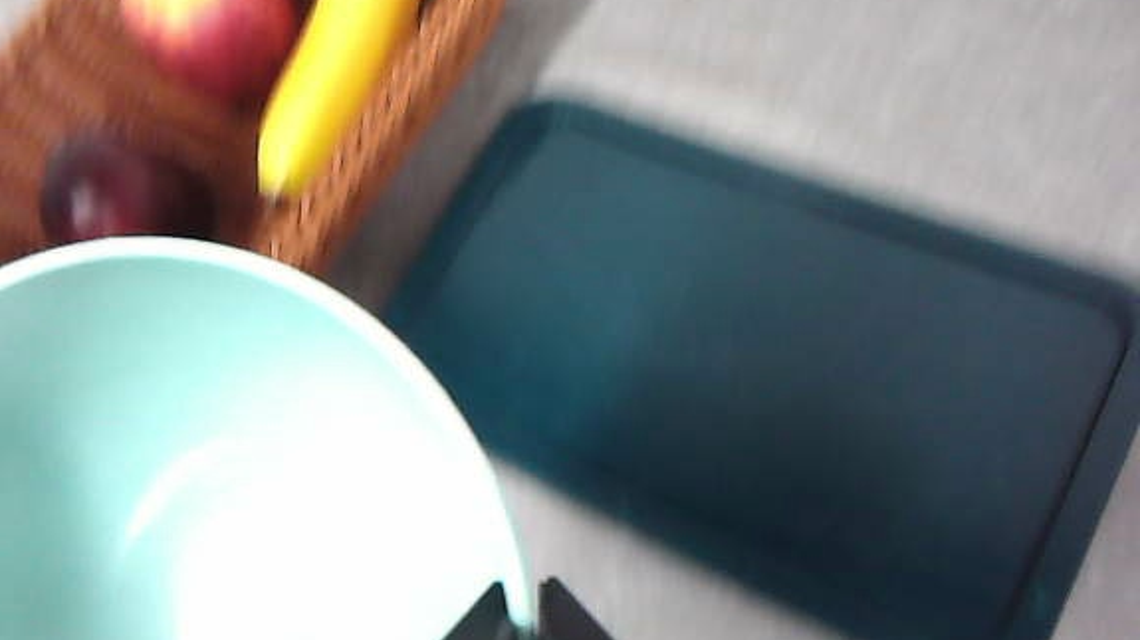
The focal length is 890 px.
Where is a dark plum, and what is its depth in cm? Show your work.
Position in the image: (115, 187)
Opposite edges: (43, 191), (209, 184)
Apparent size = √((209 − 43)² + (191 − 184)²) = 166 px
Real size ≈ 6.4 cm
Distance from the camera = focal length × real size / apparent size = 890 × 6.4 / 166 = 34.3 cm
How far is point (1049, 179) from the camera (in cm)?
33.4
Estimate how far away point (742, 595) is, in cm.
30.8
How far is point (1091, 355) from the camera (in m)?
0.308
